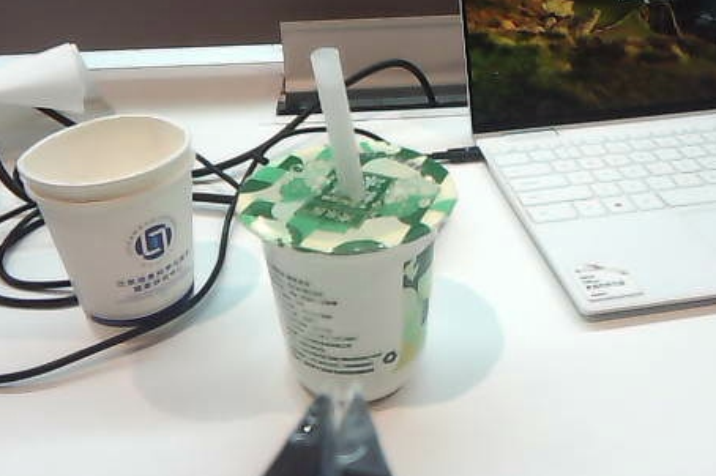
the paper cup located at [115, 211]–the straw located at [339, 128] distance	0.116 metres.
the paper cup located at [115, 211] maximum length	0.101 metres.
